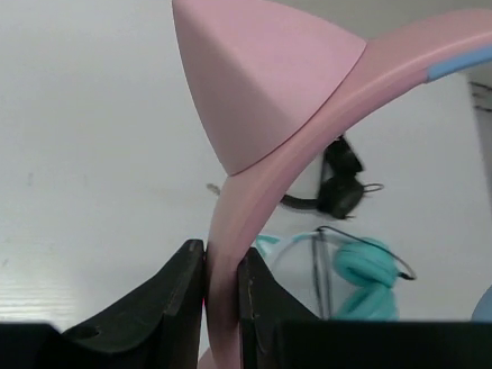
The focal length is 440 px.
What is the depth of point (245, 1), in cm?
11.4
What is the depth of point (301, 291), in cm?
62.2
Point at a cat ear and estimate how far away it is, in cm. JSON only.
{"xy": [264, 63], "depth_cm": 10.7}
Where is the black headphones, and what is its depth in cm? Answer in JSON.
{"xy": [342, 190], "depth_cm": 63.0}
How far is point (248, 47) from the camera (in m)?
0.108
